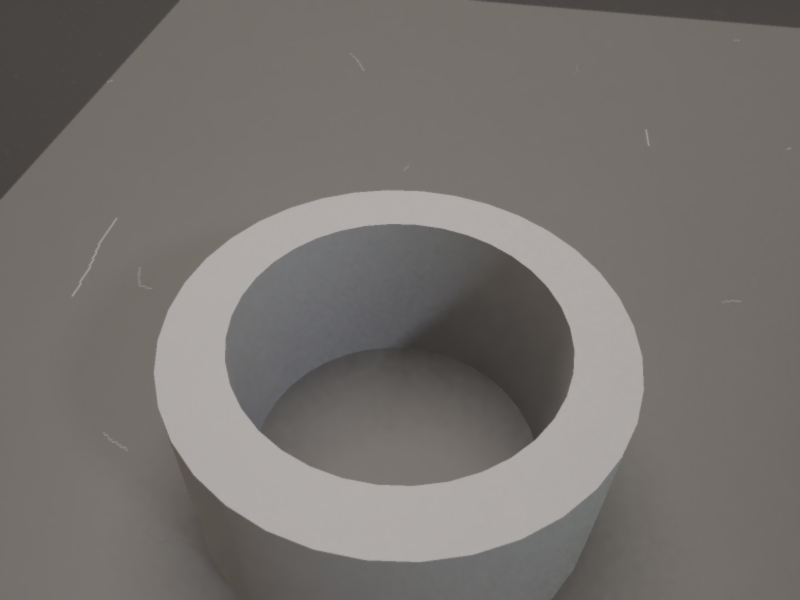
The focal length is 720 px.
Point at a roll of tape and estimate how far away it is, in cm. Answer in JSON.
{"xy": [397, 297], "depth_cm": 20.5}
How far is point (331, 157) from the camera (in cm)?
29.1
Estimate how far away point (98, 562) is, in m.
0.170
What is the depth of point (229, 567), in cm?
15.6
